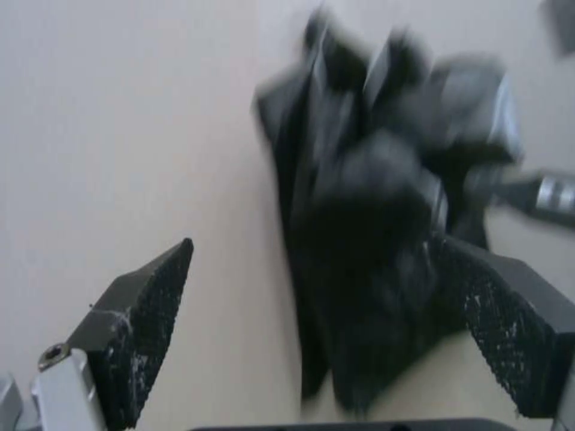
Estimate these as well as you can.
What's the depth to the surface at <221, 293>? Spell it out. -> three hundred fifty-five millimetres
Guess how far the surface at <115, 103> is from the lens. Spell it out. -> three hundred twenty millimetres
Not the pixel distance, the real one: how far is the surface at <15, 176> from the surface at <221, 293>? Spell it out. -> two hundred thirty-one millimetres
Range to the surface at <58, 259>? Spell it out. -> three hundred four millimetres
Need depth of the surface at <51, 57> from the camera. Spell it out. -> three hundred five millimetres
